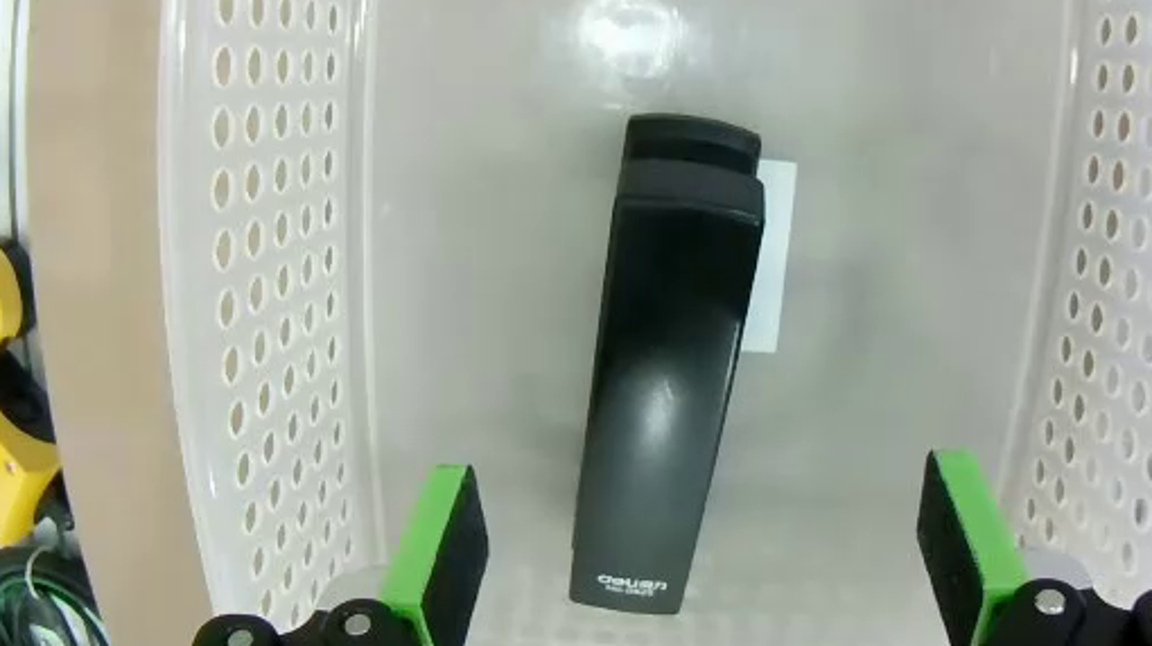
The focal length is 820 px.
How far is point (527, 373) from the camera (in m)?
0.213
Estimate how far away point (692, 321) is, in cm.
16.2
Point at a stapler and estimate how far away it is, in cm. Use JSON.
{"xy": [662, 367], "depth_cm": 16.5}
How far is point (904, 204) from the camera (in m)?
0.206
